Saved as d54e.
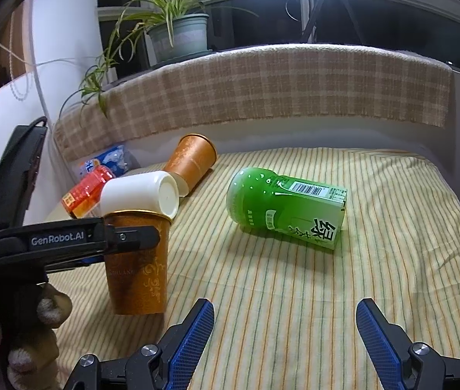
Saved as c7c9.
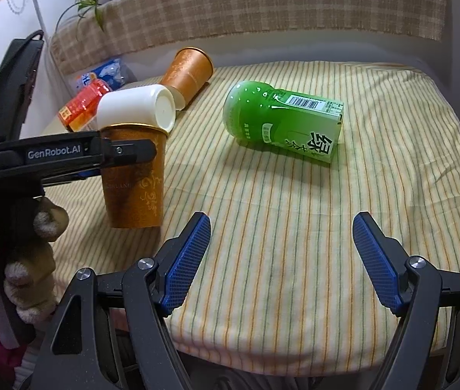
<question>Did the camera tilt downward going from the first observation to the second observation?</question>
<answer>yes</answer>
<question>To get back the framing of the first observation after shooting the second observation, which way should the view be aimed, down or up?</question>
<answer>up</answer>
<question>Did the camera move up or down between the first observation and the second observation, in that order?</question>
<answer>down</answer>
